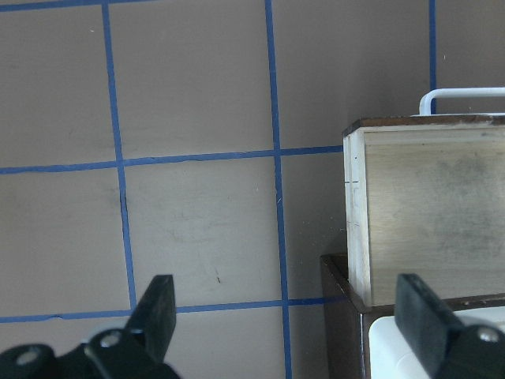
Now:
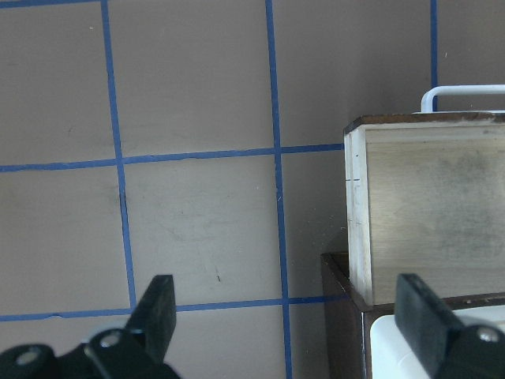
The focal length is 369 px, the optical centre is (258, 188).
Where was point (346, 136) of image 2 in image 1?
[345, 139]
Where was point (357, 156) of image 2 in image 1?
[355, 158]
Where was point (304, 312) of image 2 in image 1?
[303, 313]
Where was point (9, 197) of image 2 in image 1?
[9, 198]
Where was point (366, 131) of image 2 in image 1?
[365, 133]
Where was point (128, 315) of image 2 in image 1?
[128, 316]
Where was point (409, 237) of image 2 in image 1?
[408, 238]
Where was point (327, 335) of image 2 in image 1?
[326, 336]
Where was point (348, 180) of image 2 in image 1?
[347, 182]
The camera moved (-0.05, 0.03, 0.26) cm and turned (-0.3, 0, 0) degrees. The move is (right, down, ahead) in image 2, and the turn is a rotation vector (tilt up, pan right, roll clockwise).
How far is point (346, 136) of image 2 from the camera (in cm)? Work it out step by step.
Same point in image 1: (345, 139)
Lens distortion: small
With the camera's turn undone = (345, 139) rotated by (0.3, 0, 0) degrees = (345, 137)
Disparity in x = 345 − 346 = -1 px, too small to triangulate
Estimated depth ≈ 44.9 cm
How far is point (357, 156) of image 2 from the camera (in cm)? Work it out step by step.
Same point in image 1: (355, 158)
Lens distortion: small
With the camera's turn undone = (355, 158) rotated by (0.3, 0, 0) degrees = (355, 156)
Disparity in x = 355 − 357 = -2 px, too small to triangulate
Estimated depth ≈ 40.8 cm
